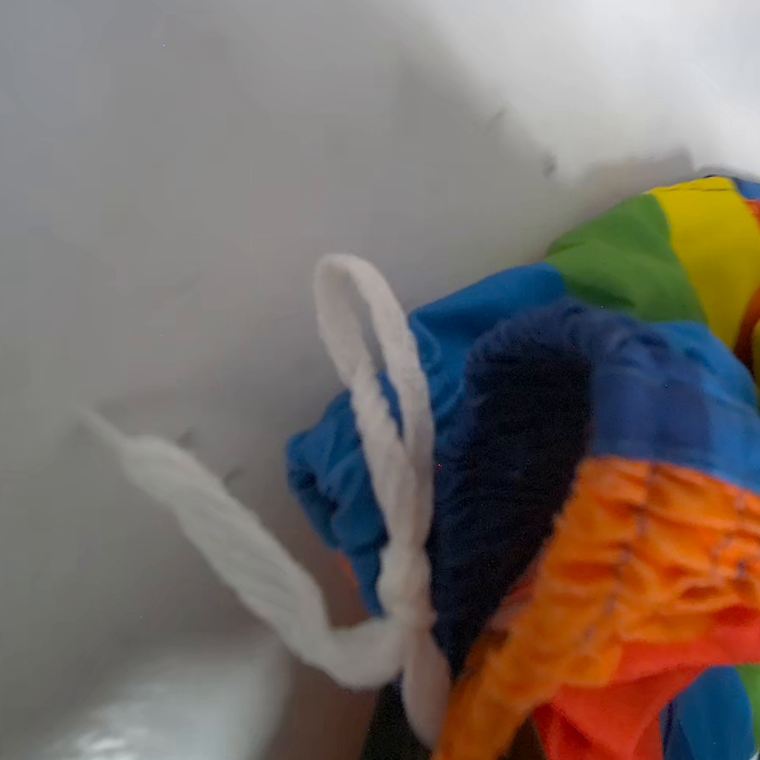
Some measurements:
The range from the camera to the white drawstring at [398, 645] is 7.8 cm.
